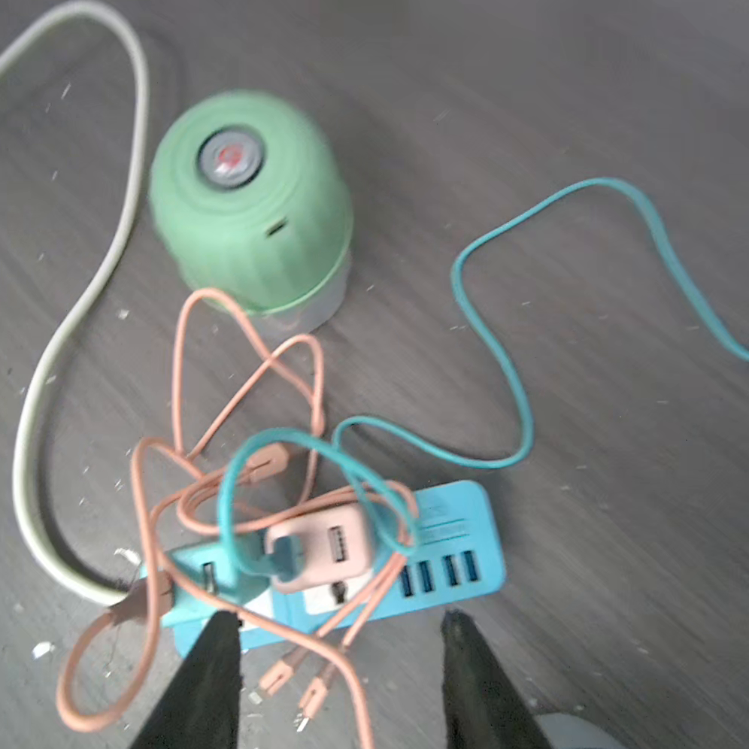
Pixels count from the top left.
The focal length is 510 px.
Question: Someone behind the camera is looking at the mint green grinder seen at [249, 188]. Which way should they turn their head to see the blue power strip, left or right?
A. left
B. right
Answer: B

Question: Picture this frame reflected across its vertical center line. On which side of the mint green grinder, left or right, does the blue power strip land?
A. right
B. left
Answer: B

